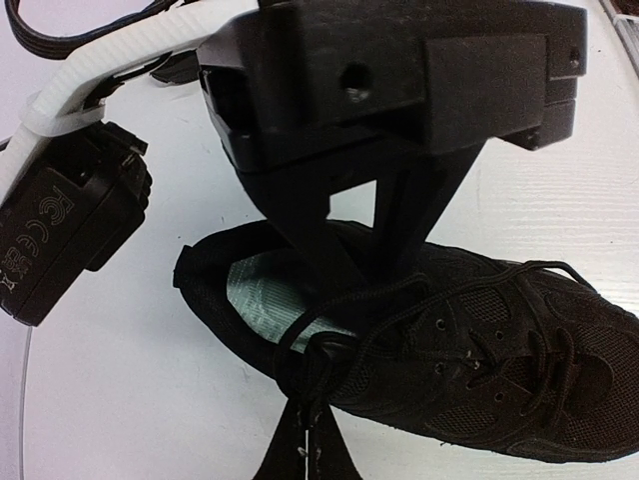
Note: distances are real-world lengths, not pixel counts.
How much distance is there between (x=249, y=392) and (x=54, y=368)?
30.4cm

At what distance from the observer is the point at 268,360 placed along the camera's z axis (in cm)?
13.9

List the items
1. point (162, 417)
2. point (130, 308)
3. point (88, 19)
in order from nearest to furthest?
point (162, 417)
point (130, 308)
point (88, 19)

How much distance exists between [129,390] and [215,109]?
31.0 centimetres

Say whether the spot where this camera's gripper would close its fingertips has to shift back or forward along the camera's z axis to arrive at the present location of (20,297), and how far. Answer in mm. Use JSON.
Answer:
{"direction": "back", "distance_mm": 35}

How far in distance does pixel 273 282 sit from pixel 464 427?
0.10 metres

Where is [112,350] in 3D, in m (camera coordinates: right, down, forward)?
(-0.203, 0.119, 0.293)

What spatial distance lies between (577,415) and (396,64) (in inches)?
6.28

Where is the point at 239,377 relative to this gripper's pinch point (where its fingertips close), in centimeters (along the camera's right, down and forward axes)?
(-5.4, 5.6, 14.3)

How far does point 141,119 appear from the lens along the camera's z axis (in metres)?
0.40

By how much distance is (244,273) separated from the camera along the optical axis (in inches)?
5.87

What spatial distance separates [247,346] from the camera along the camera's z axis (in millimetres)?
139

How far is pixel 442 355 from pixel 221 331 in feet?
0.30

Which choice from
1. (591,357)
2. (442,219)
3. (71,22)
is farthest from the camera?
(71,22)

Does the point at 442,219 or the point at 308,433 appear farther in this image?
the point at 442,219

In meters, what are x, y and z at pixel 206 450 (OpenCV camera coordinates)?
(-0.084, 0.173, 0.226)

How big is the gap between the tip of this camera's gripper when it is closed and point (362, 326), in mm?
36

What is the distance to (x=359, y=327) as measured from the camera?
0.392ft

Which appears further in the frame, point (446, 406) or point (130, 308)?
point (130, 308)

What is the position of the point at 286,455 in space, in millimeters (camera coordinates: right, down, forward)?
(-5, 48, 63)

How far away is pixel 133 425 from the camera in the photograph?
25.7cm

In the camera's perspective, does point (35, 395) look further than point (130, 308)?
Yes

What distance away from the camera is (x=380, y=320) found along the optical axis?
118 millimetres

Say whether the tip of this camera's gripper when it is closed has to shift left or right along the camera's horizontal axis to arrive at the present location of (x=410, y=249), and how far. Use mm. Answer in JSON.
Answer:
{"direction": "right", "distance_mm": 32}

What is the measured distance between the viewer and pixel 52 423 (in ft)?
0.99

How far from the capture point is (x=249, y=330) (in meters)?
0.14

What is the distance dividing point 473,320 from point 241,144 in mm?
111
